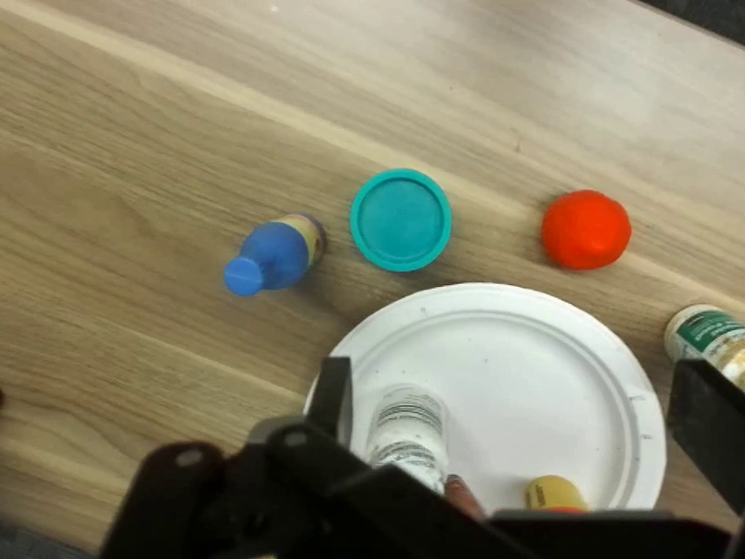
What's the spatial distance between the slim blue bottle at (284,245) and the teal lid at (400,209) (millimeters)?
60 millimeters

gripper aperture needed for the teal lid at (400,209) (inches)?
2.0 inches

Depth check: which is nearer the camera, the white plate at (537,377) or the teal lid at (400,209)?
The teal lid

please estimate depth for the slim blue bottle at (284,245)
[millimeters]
281 millimeters

